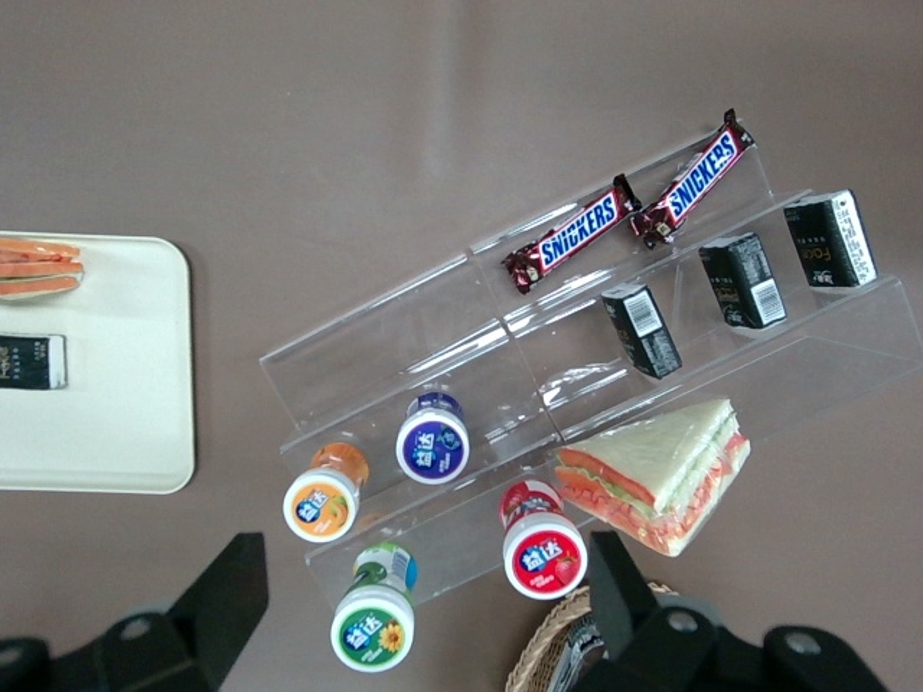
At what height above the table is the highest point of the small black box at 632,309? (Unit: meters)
0.135

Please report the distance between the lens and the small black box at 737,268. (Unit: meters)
0.436

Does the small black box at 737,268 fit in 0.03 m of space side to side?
No.

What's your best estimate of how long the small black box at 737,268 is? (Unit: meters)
0.077

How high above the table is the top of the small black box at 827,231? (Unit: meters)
0.132

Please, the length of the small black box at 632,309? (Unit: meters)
0.083

